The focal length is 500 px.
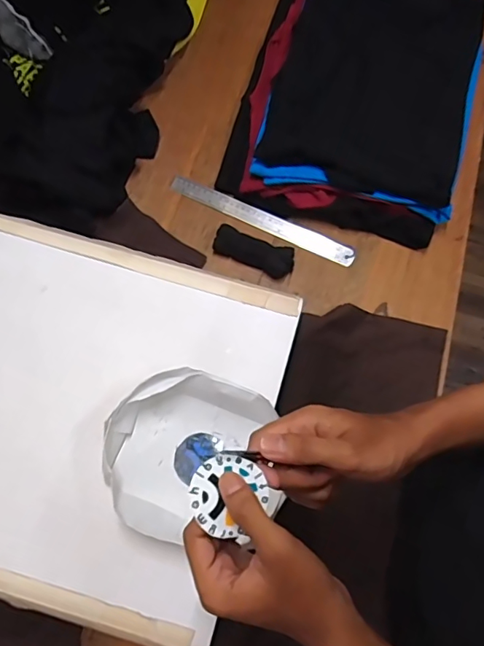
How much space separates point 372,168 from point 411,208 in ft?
0.288

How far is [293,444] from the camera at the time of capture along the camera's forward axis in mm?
357

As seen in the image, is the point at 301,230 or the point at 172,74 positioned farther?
the point at 172,74

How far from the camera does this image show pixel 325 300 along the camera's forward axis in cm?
78.9

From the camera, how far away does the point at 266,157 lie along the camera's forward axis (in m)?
0.791

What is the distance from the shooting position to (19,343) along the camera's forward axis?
0.583 metres

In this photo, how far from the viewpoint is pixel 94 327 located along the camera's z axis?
0.590 metres

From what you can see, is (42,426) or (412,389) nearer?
(42,426)

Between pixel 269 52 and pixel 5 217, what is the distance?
55.1 centimetres

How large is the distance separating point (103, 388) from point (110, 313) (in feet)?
0.291

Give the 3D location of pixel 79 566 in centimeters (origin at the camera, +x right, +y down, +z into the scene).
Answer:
(-16.6, 24.9, 51.1)

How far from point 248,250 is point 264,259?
28 mm

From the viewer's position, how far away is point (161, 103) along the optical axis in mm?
893

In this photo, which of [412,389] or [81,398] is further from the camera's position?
[412,389]

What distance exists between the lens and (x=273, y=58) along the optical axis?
0.890 meters

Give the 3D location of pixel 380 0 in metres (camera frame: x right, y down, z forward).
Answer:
(0.251, -0.585, 0.911)

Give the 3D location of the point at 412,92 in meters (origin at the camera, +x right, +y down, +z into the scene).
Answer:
(0.311, -0.419, 0.911)

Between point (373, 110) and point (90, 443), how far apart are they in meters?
0.744

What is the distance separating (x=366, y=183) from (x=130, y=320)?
431mm

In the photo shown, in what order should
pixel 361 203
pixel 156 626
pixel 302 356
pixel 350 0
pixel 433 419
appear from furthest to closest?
pixel 350 0 → pixel 361 203 → pixel 302 356 → pixel 156 626 → pixel 433 419

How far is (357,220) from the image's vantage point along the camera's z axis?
31.55 inches

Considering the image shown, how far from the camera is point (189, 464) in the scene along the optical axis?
538mm

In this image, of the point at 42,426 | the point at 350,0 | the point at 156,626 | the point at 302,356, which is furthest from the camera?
the point at 350,0
